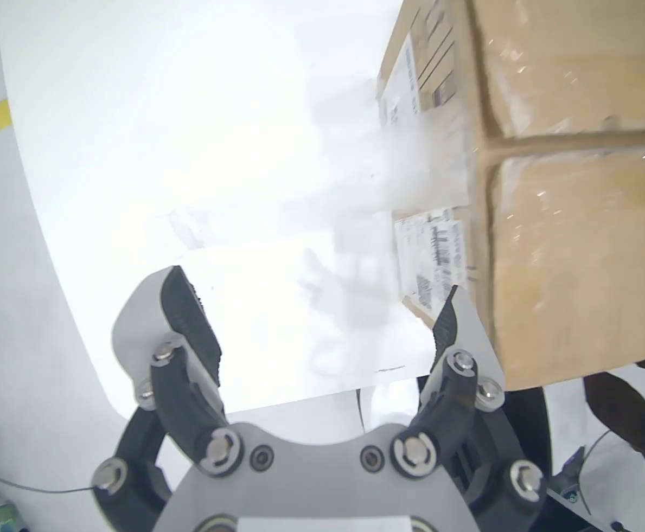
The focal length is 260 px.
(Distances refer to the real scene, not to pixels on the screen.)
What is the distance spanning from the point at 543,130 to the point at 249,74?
0.857 ft

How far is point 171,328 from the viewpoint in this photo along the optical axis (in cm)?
8.1

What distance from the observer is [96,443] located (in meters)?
0.984

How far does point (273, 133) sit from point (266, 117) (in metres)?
0.016

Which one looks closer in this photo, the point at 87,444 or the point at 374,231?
the point at 374,231

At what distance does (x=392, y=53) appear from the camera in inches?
7.79

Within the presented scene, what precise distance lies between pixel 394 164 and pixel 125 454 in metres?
0.290

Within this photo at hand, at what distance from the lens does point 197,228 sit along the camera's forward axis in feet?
0.911

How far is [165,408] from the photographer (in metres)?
0.064

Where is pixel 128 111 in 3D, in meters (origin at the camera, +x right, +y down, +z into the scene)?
(-0.202, -0.161, 0.260)

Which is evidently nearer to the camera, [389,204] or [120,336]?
[120,336]

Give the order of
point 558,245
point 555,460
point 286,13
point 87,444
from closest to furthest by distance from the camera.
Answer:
1. point 558,245
2. point 286,13
3. point 555,460
4. point 87,444

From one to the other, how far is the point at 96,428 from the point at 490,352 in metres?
1.483

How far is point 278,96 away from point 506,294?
266mm

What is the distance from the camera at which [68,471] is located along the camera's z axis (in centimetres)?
100.8

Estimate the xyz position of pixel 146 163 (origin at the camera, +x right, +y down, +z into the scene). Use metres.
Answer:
(-0.187, -0.109, 0.268)

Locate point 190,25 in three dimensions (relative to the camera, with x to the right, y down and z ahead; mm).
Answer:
(-133, -242, 249)

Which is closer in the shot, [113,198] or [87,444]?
[113,198]

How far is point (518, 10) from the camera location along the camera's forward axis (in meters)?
0.103

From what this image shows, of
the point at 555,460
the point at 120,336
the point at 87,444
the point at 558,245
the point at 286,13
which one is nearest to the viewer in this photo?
the point at 120,336

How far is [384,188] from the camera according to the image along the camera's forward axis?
275 mm

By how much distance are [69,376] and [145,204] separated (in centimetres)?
117.9

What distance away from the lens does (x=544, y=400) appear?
60.4 centimetres
